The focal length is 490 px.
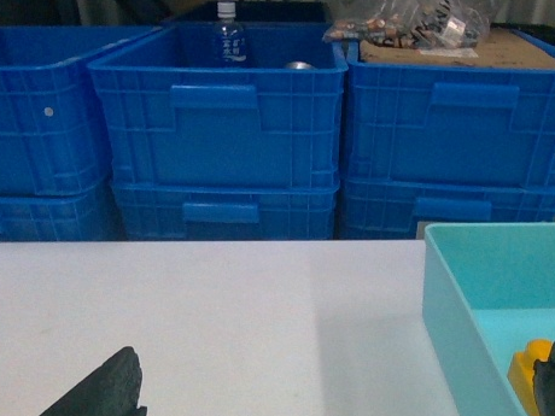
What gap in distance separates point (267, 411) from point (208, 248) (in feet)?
0.90

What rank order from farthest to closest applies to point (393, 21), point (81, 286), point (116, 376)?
point (393, 21) → point (81, 286) → point (116, 376)

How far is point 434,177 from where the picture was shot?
0.68 m

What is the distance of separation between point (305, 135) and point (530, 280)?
0.31 metres

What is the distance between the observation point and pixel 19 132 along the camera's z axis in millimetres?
603

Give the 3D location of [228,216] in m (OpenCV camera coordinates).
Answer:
(-0.065, 0.012, 0.668)

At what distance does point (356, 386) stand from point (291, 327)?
0.10 m

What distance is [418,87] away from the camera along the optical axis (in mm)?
623

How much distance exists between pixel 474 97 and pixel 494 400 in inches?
16.59

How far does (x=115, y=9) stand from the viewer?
1396 millimetres

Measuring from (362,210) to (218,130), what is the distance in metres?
0.23

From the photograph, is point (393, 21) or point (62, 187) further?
point (393, 21)

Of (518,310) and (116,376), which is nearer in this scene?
(116,376)

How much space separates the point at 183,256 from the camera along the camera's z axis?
1.992 feet

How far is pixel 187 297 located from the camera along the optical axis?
533 mm

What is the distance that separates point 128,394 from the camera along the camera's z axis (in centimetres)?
9.3

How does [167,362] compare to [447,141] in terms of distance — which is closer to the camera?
[167,362]

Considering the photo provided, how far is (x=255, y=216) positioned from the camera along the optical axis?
0.67 m

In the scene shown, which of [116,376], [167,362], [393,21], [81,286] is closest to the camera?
[116,376]

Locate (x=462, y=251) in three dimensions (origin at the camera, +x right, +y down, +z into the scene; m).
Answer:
(0.180, 0.042, 0.463)

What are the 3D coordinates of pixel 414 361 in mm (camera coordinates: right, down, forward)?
(125, 140, 430)

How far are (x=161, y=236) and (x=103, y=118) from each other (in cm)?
17.7

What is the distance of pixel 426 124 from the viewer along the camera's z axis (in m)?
0.64
